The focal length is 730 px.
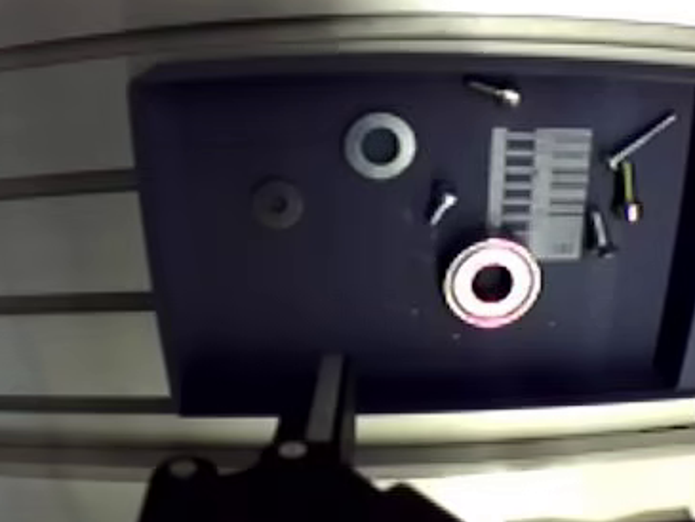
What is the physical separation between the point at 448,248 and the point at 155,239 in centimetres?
10.3

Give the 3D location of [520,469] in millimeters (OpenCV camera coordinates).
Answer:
(74, 90, 300)

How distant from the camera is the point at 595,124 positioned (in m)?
0.240

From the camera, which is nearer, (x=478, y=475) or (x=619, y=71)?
(x=619, y=71)

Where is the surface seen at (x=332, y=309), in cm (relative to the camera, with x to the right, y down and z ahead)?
(-0.6, 1.8, 27.0)

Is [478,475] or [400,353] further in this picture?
[478,475]

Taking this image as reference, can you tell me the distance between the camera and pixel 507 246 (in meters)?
0.250

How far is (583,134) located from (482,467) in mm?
148

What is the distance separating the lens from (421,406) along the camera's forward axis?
10.88 inches

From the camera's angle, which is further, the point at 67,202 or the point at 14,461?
the point at 14,461

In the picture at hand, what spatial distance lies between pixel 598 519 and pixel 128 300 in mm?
232

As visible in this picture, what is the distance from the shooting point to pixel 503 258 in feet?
0.826

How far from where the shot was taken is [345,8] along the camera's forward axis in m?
0.233

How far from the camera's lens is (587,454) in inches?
11.82

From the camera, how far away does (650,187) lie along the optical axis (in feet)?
0.818

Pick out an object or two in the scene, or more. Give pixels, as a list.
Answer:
- small dark ring (278, 202)

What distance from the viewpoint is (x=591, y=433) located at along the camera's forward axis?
0.999 ft
